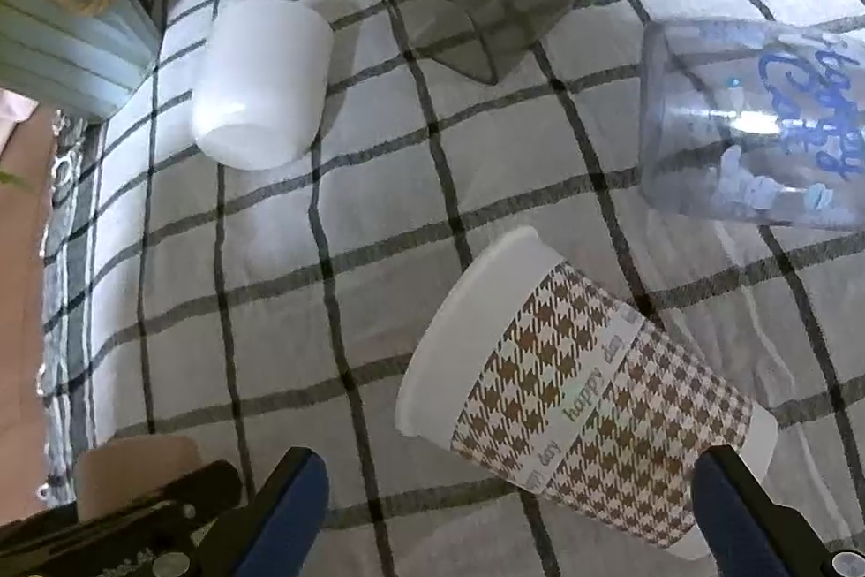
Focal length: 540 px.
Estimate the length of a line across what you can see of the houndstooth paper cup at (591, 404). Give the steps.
True span ≈ 5.5 cm
Edge pixels: (529, 490), (650, 323)
Apparent span = √((650 - 529)² + (490 - 323)²) = 206 px
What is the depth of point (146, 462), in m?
0.16
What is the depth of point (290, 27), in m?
0.21
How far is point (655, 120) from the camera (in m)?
0.15
